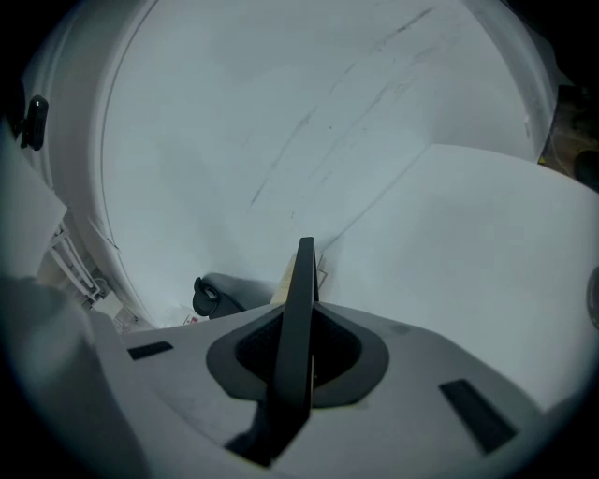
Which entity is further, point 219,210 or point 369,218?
point 219,210

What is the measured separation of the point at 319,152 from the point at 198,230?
550 mm

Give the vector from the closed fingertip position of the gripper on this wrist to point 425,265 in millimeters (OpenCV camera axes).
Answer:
(212, -5, 79)

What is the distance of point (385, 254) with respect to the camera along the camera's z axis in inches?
10.79

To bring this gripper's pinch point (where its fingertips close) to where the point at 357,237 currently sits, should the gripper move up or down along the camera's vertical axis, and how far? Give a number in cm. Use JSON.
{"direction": "up", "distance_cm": 4.9}

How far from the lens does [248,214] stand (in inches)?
18.38

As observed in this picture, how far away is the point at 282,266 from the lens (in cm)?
58.6

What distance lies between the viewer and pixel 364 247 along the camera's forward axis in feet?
1.124

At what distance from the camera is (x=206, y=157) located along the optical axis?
0.365m

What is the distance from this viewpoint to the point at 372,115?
0.897 ft

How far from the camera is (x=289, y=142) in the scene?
0.337m

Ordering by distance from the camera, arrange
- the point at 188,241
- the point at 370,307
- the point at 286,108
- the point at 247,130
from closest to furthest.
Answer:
1. the point at 370,307
2. the point at 286,108
3. the point at 247,130
4. the point at 188,241

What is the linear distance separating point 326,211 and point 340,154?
0.173 m

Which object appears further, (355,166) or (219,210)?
(219,210)

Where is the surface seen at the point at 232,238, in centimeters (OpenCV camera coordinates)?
(-27.0, 0.9, 52.7)

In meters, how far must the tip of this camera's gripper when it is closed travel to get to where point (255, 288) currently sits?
0.668

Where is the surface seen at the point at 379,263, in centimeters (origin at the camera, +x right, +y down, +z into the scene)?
(16.7, 5.8, 27.4)

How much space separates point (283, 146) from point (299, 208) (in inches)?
7.39

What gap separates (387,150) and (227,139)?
450 mm

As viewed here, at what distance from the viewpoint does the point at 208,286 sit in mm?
709

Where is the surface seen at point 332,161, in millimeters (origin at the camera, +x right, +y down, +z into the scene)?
(87, -203, 353)

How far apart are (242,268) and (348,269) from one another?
1.569 ft

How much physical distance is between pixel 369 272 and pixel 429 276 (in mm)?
126

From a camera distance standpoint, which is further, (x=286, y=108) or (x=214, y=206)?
(x=214, y=206)

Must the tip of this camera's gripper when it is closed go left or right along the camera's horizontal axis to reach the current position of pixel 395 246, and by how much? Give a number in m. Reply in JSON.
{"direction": "right", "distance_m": 0.204}

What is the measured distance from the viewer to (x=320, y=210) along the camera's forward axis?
1.434 feet

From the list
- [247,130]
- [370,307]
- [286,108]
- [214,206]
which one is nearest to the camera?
[370,307]
